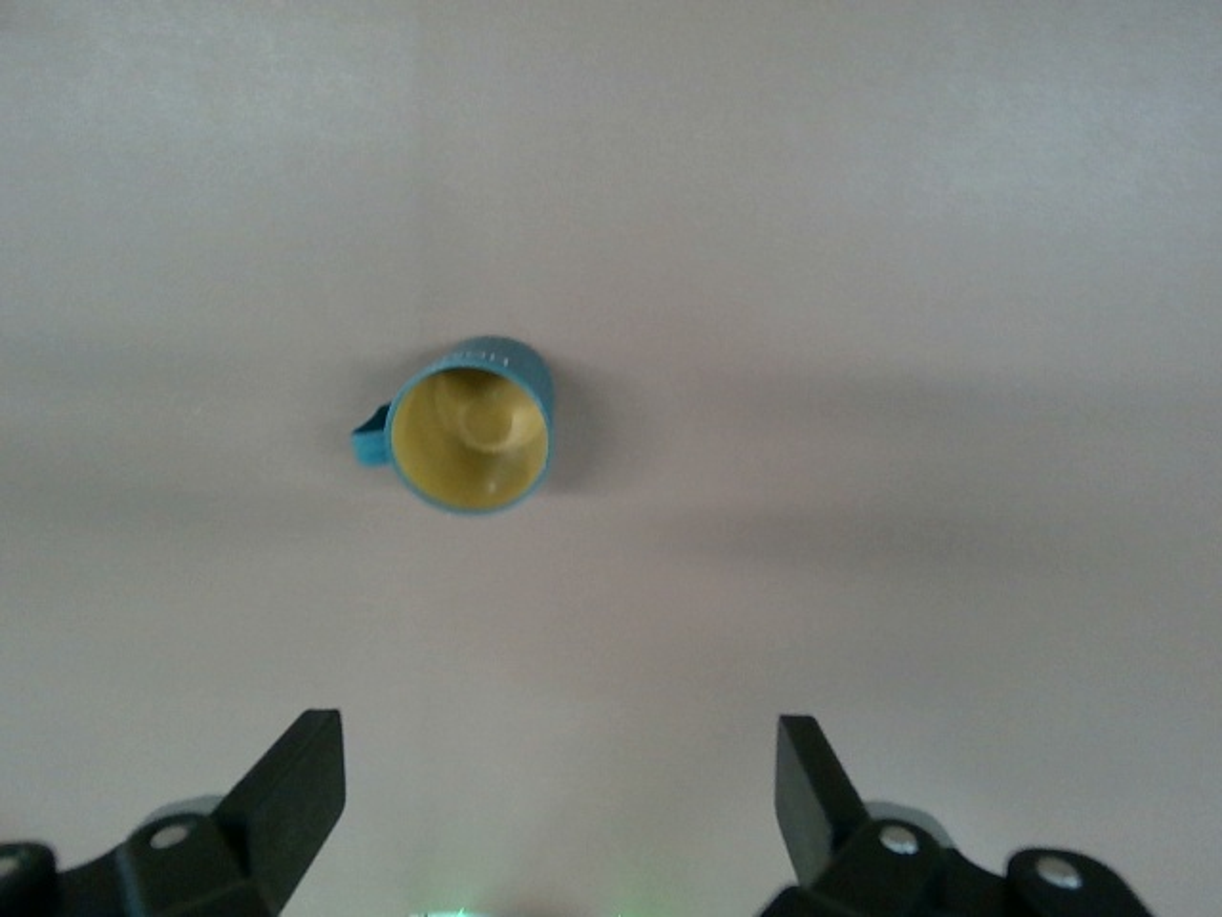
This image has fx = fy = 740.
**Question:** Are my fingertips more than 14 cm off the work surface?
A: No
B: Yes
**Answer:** B

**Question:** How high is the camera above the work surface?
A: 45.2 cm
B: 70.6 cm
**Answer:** A

